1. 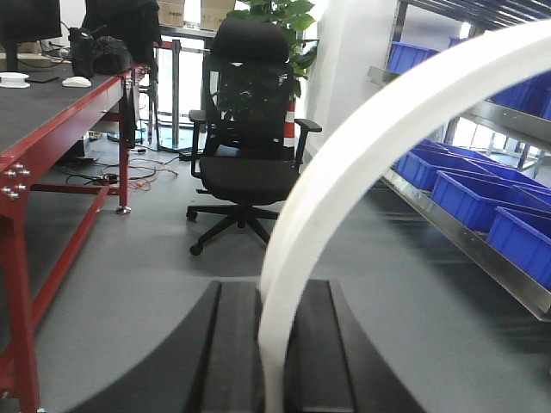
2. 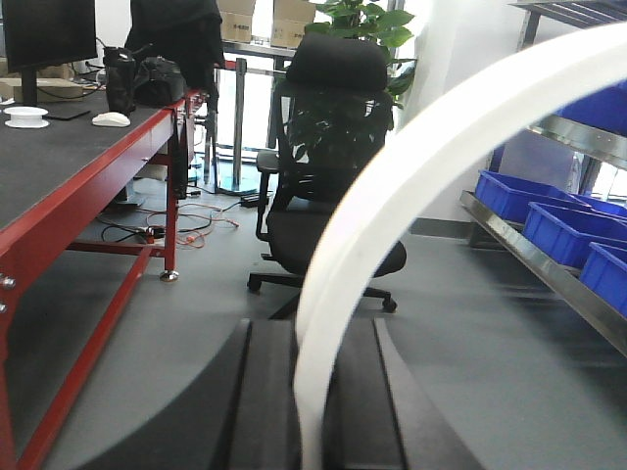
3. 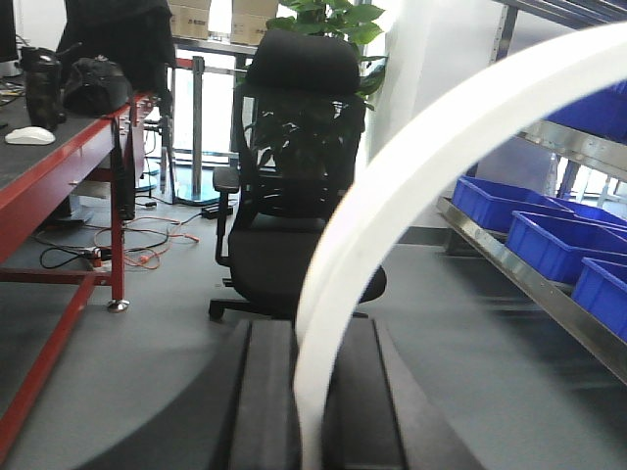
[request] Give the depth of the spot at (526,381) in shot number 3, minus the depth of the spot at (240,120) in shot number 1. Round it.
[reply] -0.5 meters
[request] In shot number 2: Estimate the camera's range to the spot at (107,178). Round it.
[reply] 1.1 meters
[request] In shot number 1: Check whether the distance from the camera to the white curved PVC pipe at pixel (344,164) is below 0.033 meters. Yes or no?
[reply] no
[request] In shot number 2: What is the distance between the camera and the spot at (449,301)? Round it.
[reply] 2.2 meters
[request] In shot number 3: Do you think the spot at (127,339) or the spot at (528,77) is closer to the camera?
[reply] the spot at (528,77)
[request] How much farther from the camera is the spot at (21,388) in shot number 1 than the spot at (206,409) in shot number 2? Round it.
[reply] 1.1 meters
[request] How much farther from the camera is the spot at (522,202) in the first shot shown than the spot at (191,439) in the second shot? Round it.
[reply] 2.0 meters
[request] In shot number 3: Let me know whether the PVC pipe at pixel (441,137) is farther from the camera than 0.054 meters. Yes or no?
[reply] yes
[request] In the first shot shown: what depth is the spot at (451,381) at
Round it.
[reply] 1.5 meters
